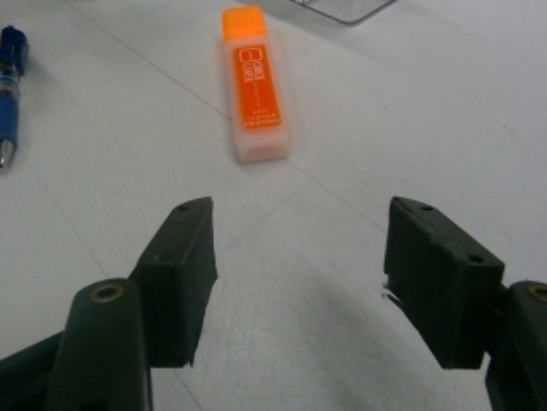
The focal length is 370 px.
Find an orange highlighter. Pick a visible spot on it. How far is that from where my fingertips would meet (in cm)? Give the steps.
Where the fingertips would meet: at (297, 226), depth ≈ 11.2 cm
Orange highlighter: at (258, 120), depth ≈ 17.2 cm
Ahead = object depth − fingertip depth = 17.2 − 11.2 = 6.0 cm
Right of the fingertips ≈ -1.3 cm
Down from the fingertips ≈ -4.5 cm
Straight-line distance = √(ahead² + right² + down²) = √(6.0² + (-1.3)² + (-4.5)²) = 7.6 cm
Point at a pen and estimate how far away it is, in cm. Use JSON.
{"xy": [12, 41], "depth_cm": 24.8}
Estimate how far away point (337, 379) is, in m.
0.120
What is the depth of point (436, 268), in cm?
7.6
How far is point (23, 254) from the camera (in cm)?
15.9
